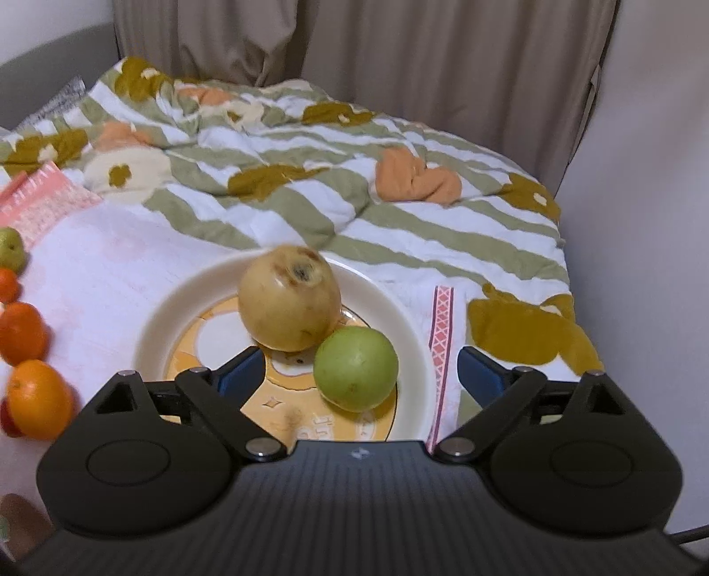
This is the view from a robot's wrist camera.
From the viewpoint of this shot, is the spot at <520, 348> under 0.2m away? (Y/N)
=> N.
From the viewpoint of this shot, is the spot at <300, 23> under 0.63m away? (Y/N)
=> N.
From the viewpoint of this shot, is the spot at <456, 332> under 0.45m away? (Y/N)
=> Y.
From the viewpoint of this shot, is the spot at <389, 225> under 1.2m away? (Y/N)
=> Y.
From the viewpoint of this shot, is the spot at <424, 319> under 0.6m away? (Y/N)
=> Y.
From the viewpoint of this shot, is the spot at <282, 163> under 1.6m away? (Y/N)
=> Y.
